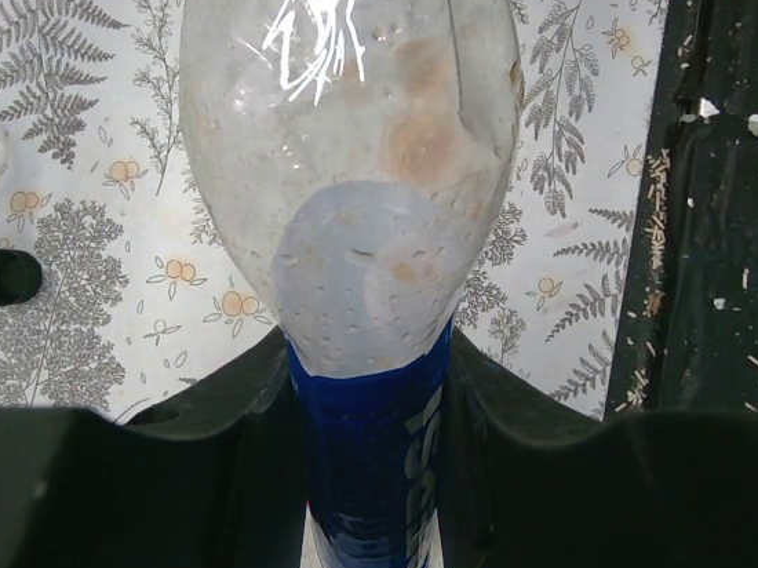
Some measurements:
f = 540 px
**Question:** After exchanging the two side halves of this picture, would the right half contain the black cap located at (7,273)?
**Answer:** yes

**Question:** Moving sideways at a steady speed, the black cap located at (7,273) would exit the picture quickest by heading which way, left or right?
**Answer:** left

